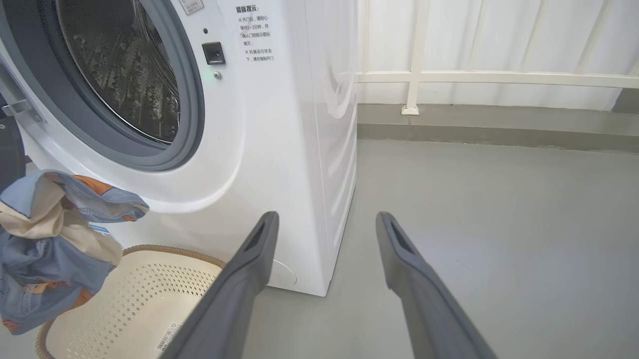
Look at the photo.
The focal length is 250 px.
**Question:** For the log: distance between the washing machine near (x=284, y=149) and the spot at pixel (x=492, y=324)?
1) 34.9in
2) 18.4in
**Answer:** 2) 18.4in

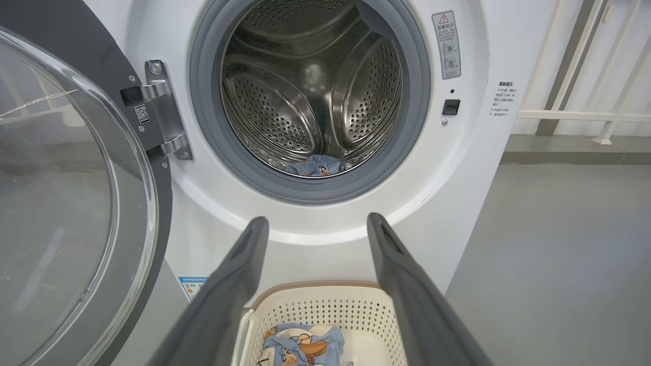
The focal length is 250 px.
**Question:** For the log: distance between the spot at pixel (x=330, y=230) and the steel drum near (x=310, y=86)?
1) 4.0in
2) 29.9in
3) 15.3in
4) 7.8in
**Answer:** 3) 15.3in

